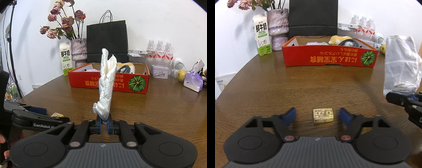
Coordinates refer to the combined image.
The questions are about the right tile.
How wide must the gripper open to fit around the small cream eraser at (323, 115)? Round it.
About 3 centimeters
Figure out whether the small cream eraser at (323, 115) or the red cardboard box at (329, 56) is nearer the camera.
The small cream eraser
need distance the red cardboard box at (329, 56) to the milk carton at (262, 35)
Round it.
About 36 centimeters
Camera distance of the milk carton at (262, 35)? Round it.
About 38 centimeters
